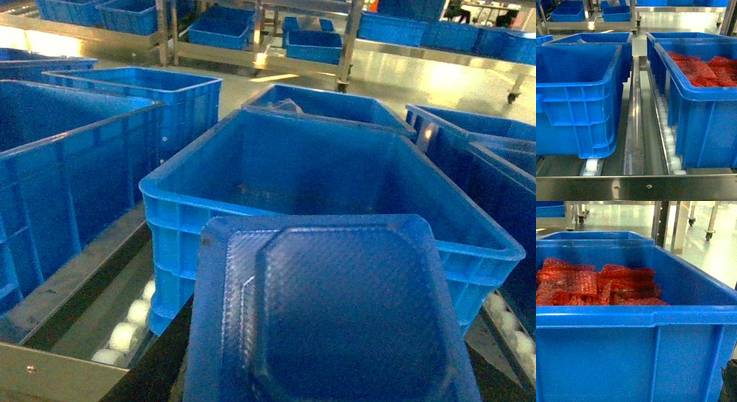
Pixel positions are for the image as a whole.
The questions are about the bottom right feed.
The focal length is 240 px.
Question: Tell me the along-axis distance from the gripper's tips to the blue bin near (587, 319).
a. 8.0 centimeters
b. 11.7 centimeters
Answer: b

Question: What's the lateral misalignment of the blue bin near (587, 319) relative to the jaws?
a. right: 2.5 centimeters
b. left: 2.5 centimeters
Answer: b

